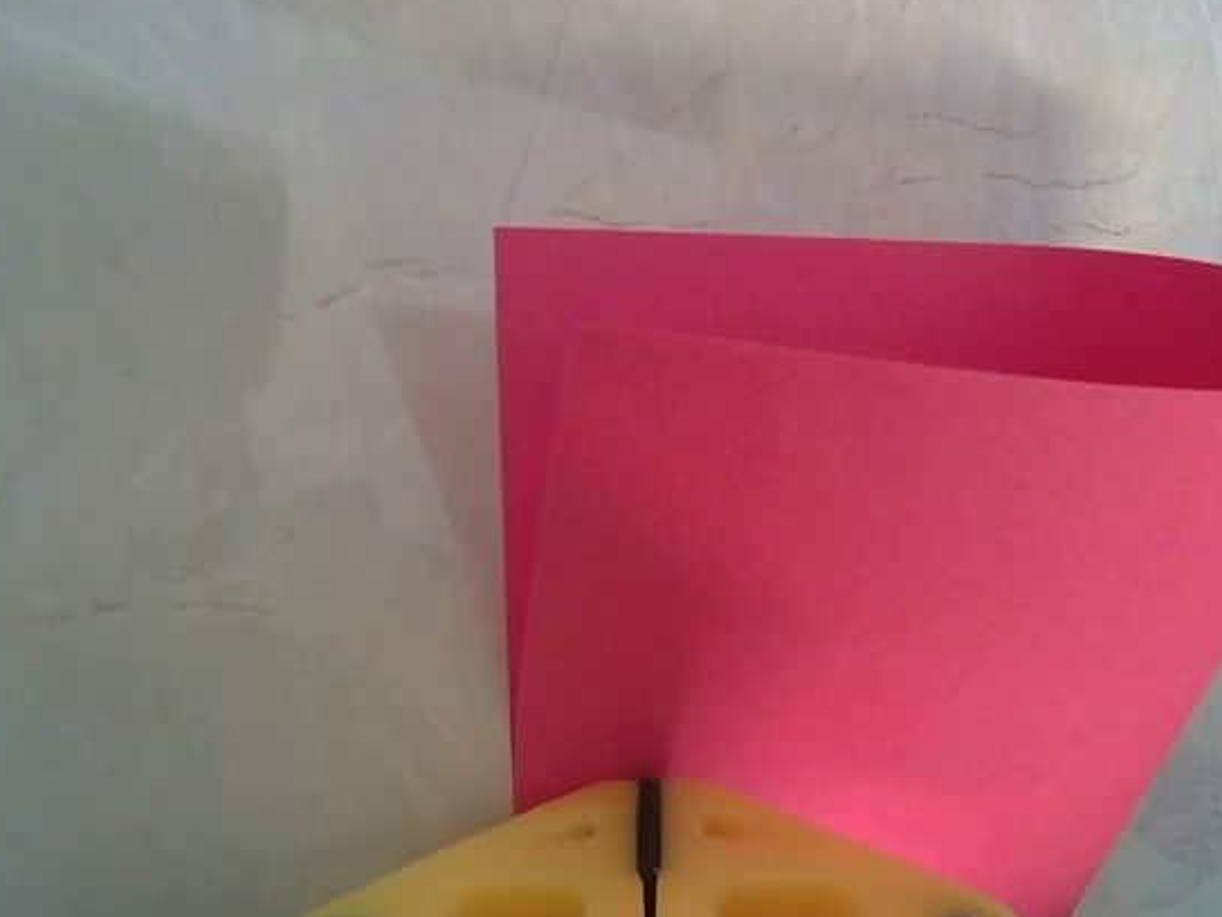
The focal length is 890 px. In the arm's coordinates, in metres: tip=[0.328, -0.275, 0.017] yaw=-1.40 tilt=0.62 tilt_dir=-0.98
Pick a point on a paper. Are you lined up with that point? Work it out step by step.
Paper: pixel (910, 529)
Where the gripper would land, going straight down: (640, 819)
Gap right in the picture ≈ 0.021 m
Gap up in the picture ≈ 0.033 m
Picture right, in the arm's axes = (cos(yaw), sin(yaw)) = (cos(-1.40), sin(-1.40)) = (0.170, -0.985)
Picture up, in the arm's axes = (-sin(yaw), cos(yaw)) = (0.985, 0.170)
Move = gap right × picture right + gap up × picture up = 0.021 × (0.170, -0.985) + 0.033 × (0.985, 0.170) = (0.036, -0.015) m
New position = tip + move = (0.328, -0.275) + (0.036, -0.015) = (0.364, -0.290) m
Distance to move = √(0.036² + (-0.015)²) = 0.039 m
Lined up (within 0.02 m)? 0.039 ≥ 0.02, so no
